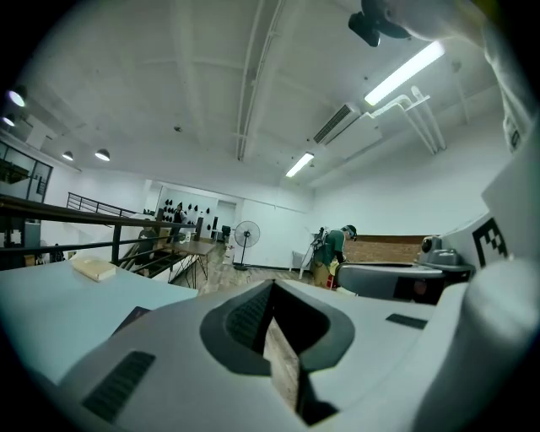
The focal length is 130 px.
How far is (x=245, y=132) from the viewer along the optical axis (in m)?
2.639

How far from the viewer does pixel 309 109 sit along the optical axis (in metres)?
1.860

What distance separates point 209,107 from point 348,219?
4177 mm

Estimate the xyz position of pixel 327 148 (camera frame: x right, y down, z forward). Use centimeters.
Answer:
(105.9, -126.1, 204.9)

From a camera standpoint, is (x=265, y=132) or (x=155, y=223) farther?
(x=265, y=132)

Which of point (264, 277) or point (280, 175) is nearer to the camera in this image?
point (264, 277)

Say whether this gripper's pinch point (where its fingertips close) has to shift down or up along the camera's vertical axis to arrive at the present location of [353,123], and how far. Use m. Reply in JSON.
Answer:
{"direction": "up", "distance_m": 1.391}

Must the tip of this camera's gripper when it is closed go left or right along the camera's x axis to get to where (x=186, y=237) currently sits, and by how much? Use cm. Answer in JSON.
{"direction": "left", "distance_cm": 144.4}

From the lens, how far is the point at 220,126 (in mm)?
2719

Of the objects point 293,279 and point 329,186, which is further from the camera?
point 329,186

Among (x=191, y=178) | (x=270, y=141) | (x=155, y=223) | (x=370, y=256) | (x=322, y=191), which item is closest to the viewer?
(x=155, y=223)

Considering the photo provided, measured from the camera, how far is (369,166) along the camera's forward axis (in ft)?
8.034

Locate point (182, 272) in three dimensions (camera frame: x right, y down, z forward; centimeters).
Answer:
(-173.0, 110.2, 211.5)

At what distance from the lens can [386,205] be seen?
195.7 centimetres

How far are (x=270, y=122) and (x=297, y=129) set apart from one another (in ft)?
1.985

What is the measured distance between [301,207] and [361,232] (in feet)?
7.363

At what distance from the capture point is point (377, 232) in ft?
6.806

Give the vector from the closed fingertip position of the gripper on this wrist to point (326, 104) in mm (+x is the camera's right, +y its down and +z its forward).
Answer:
(958, -1996, 1548)

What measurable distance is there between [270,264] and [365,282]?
4074mm

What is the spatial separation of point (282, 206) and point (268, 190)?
2.283ft

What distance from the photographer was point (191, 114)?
2.241m

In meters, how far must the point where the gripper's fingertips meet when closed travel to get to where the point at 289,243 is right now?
4.172

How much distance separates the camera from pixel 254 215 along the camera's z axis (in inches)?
157.05

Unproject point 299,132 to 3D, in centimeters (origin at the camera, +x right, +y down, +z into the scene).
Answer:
(64.7, -186.7, 249.2)

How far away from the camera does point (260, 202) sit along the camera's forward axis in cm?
407.8

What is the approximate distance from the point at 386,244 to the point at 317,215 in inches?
92.79

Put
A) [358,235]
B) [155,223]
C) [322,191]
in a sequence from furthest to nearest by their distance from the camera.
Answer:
[322,191]
[358,235]
[155,223]
